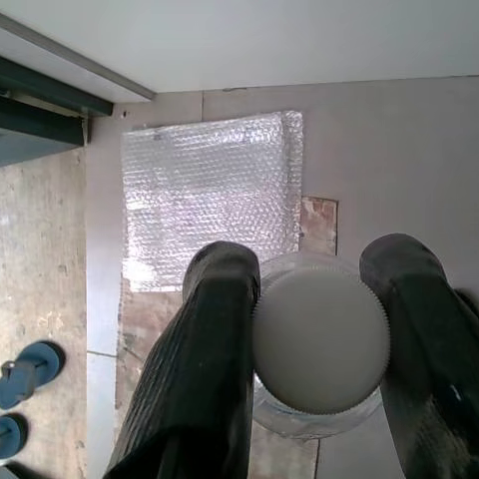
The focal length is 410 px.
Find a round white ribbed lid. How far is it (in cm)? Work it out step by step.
Pixel: (321, 328)
Edge pixels: (320, 268), (320, 413)
Size in pixels = 413 − 268 = 145 px
Physical size ≈ 2.7 cm
Depth = focal length × physical size ÷ size in pixels = 410 × 2.7 ÷ 145 = 7.6 cm
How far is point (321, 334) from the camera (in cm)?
7.6
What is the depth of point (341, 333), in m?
0.076
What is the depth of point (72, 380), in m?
0.882
